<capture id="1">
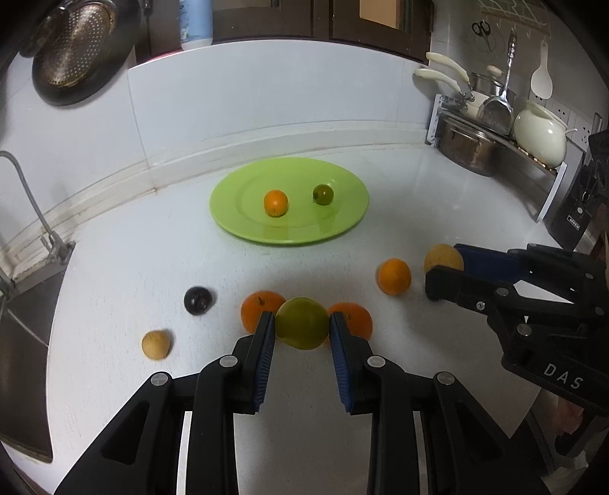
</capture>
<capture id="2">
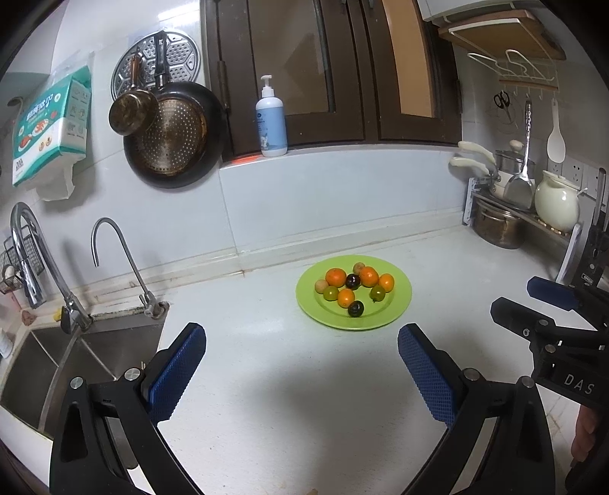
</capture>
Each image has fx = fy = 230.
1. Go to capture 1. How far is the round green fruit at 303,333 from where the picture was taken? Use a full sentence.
In camera coordinates, the round green fruit at 303,333 has a depth of 0.110 m.
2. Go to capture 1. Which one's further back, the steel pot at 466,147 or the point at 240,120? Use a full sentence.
Of the steel pot at 466,147 and the point at 240,120, the one sitting further away is the steel pot at 466,147.
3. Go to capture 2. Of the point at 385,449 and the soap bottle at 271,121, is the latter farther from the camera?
Yep.
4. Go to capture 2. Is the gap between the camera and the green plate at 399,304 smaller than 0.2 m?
Nope.
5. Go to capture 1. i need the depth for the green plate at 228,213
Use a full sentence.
The green plate at 228,213 lies at roughly 0.279 m from the camera.
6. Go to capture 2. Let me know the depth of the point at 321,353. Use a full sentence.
The photo places the point at 321,353 at a depth of 0.331 m.
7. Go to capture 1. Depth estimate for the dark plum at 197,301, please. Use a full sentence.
Measured from the camera, the dark plum at 197,301 is 0.188 m away.
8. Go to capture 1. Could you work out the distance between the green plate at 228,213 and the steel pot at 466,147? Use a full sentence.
The green plate at 228,213 and the steel pot at 466,147 sit about 0.574 m from each other.
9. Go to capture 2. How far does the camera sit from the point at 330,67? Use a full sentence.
Looking through the camera, the point at 330,67 is about 0.430 m away.
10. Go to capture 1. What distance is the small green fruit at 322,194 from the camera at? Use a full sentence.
From where the picture was taken, the small green fruit at 322,194 is about 0.295 m away.
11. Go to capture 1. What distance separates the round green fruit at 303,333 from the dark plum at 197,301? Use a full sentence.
The straight-line distance between the round green fruit at 303,333 and the dark plum at 197,301 is 0.120 m.
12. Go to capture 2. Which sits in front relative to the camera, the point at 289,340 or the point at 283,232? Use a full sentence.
Between the point at 289,340 and the point at 283,232, the one that comes first in depth is the point at 289,340.
